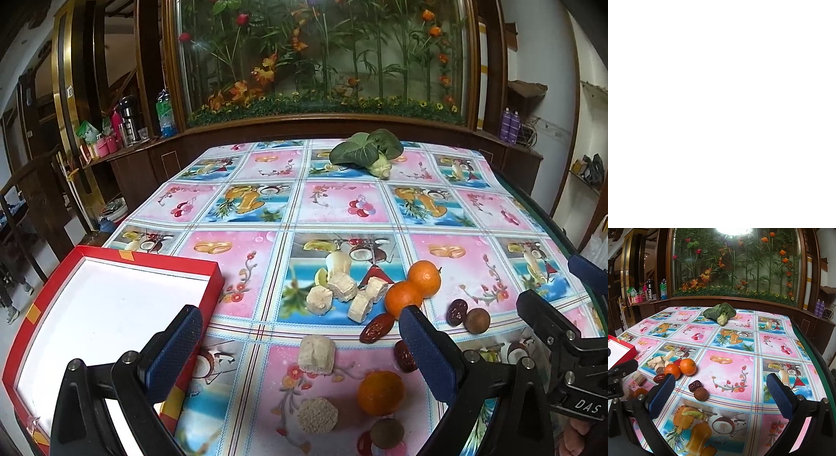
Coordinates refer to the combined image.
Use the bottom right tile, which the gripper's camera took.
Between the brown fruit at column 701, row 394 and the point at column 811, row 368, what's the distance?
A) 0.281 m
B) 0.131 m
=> A
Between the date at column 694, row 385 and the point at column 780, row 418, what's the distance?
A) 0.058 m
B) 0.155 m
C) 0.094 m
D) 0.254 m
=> B
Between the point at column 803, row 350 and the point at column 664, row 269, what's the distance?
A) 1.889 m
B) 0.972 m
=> A
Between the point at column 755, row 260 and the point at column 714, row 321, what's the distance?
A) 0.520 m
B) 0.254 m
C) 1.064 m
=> C
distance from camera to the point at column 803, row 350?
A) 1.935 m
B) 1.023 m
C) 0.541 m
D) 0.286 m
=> D
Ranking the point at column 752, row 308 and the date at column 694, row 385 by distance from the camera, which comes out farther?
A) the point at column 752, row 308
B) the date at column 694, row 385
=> A
